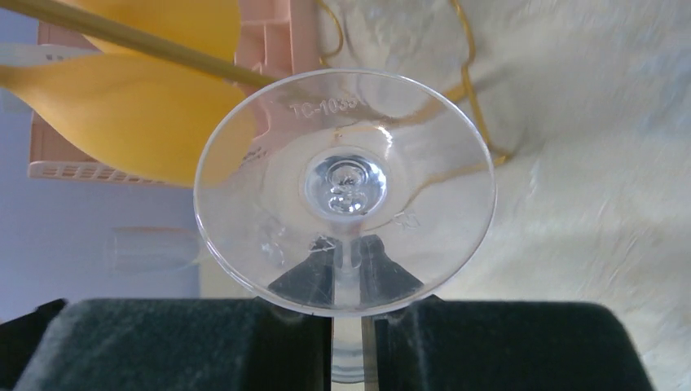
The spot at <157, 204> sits 735mm from the camera.
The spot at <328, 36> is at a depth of 457mm.
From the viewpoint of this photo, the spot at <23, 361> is 273mm away.
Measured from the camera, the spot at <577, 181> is 250mm away.
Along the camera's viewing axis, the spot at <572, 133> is 254mm out.
